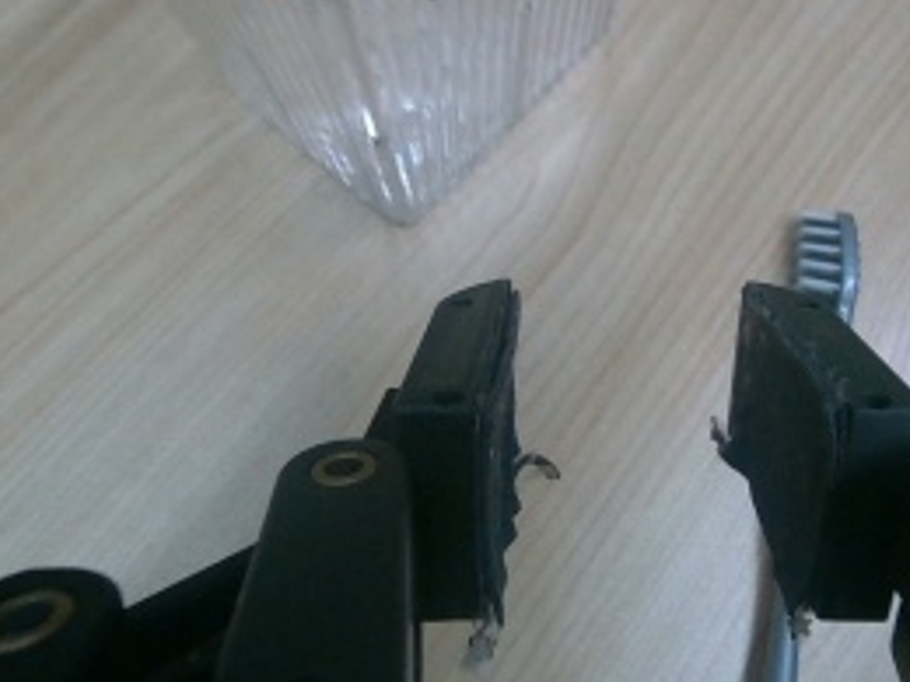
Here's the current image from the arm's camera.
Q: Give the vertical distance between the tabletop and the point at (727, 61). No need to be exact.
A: 0mm
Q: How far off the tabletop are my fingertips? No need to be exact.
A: 92mm
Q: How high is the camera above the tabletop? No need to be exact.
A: 201mm
